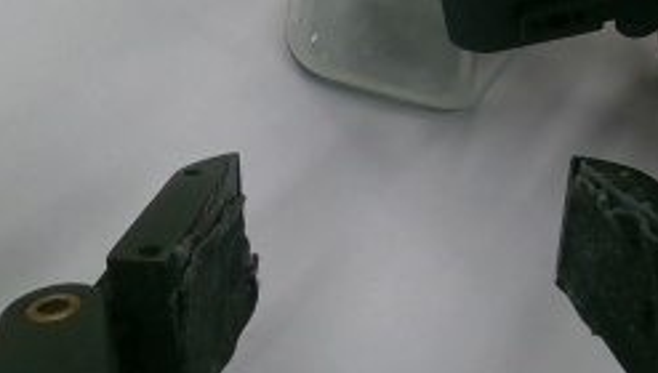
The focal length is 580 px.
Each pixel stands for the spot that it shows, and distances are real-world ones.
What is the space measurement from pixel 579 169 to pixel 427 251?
0.076 meters

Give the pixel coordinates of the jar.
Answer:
(382, 17)

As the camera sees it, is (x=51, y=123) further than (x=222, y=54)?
No

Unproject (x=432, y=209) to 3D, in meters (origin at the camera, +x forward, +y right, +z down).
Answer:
(0.179, 0.033, 0.007)

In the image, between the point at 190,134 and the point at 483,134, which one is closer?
the point at 190,134

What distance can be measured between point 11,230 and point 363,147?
0.102 metres

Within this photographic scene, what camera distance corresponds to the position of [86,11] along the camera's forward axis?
18.7 centimetres

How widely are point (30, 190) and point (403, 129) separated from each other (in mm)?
113

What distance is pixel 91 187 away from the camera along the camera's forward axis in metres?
0.157

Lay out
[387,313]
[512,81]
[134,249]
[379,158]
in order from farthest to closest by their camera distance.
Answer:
1. [512,81]
2. [379,158]
3. [387,313]
4. [134,249]

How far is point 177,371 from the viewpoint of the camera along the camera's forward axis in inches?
2.82

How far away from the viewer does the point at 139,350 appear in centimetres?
7.1

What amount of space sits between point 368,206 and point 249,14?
0.082 metres

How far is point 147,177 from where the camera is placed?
6.40 inches

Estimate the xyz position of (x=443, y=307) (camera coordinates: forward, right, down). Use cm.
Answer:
(16.3, 3.3, 3.4)

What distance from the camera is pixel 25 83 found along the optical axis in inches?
6.64

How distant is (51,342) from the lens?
6.3cm

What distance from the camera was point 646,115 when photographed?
22.7 cm
